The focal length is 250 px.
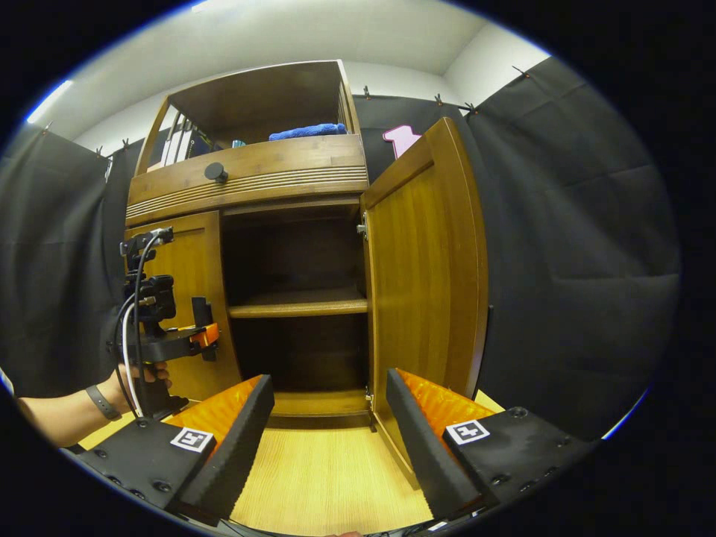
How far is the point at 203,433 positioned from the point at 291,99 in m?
1.017

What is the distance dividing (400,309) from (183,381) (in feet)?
1.789

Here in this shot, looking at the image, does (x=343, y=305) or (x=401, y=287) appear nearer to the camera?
(x=401, y=287)

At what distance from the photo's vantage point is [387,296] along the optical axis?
359 millimetres

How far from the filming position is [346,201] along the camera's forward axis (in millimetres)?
445

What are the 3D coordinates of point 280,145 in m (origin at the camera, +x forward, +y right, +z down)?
(0.420, -0.151, -0.296)

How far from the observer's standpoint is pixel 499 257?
958 millimetres

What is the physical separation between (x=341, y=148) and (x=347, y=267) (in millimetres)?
475

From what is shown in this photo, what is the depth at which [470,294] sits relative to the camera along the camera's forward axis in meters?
0.164

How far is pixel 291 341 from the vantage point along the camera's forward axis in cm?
82.4

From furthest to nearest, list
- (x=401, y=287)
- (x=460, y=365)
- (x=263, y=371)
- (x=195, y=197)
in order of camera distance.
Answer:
(x=263, y=371), (x=195, y=197), (x=401, y=287), (x=460, y=365)

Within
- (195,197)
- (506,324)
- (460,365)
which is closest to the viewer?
(460,365)

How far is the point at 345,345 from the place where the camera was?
0.842m

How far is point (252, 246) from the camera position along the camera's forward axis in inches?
30.41

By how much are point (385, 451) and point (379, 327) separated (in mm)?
332

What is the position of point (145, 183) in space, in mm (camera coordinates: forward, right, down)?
(365, -493, -241)

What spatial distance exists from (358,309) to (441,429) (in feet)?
1.267

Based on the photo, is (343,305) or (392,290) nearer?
(392,290)

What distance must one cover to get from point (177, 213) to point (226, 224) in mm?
118

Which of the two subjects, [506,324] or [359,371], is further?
[506,324]

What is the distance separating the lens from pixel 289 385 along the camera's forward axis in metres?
0.614

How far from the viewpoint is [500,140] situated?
863mm

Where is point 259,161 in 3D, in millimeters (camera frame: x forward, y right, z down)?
(413, -193, -252)
